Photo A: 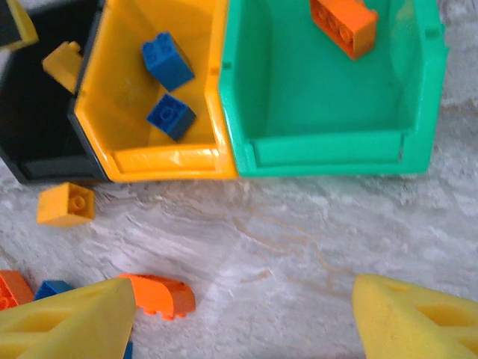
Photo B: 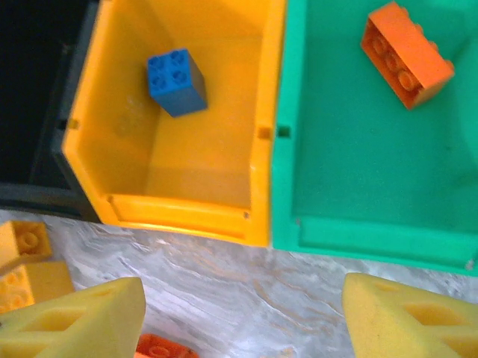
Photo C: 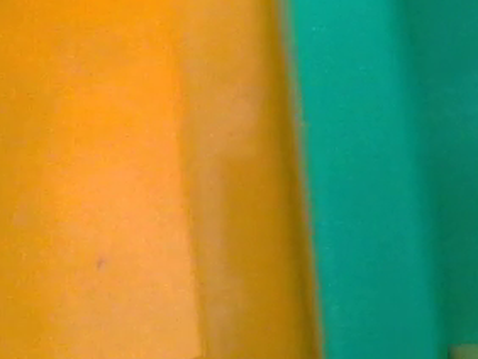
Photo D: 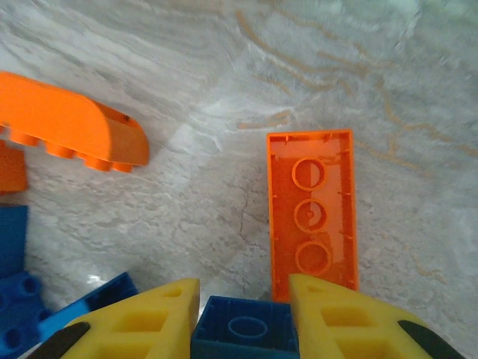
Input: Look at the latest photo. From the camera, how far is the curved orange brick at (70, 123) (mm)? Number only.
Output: 100
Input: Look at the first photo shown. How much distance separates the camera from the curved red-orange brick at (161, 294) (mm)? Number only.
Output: 206
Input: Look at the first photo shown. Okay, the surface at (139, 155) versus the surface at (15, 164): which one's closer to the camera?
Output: surface at (139, 155)
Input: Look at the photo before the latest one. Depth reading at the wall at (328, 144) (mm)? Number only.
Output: 62
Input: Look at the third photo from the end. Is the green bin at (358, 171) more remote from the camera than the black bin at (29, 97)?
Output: Nope.
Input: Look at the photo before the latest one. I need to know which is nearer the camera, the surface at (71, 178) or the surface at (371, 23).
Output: surface at (371, 23)
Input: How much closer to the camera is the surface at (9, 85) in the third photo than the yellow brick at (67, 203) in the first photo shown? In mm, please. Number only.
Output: 101
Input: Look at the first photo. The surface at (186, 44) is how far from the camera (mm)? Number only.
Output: 314
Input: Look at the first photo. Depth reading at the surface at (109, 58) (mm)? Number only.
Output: 245
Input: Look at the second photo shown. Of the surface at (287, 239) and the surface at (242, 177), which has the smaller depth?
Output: surface at (287, 239)
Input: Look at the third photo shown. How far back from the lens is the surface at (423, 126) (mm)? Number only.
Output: 134
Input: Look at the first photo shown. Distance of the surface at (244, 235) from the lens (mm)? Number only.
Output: 231
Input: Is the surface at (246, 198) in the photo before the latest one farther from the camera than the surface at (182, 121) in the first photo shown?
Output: Nope.
